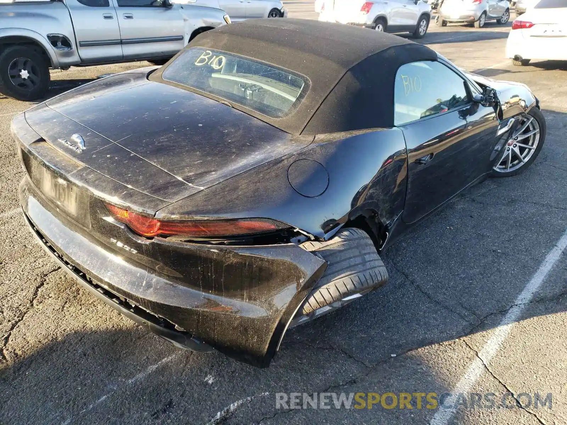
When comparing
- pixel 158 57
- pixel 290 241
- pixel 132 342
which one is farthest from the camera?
pixel 158 57

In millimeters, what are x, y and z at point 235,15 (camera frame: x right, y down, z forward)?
(-1315, -5393, 12336)

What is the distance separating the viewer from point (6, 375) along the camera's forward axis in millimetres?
2262

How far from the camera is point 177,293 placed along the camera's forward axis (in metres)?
2.01

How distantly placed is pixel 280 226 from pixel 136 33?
22.1 feet

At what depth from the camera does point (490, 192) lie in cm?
451

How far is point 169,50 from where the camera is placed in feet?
26.4

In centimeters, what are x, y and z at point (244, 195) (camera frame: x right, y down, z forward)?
(-17, -8, 201)

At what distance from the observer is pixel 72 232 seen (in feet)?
7.50

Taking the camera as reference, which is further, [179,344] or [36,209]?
[36,209]

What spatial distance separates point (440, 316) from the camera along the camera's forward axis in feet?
9.39

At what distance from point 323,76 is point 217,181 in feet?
3.62

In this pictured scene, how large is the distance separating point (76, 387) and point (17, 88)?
5.66 m

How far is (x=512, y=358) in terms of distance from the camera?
2.58 metres

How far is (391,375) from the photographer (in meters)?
2.40

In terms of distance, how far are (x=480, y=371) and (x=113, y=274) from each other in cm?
202

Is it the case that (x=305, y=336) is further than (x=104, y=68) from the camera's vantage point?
No

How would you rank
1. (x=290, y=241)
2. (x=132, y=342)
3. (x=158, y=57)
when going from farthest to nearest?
(x=158, y=57), (x=132, y=342), (x=290, y=241)

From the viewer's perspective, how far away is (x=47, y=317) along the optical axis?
263cm

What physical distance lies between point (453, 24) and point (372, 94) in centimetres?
1884

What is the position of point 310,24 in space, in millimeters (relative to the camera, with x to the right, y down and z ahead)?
(213, -1457, 3490)

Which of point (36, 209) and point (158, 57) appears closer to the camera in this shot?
point (36, 209)

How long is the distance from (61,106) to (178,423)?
76.7 inches
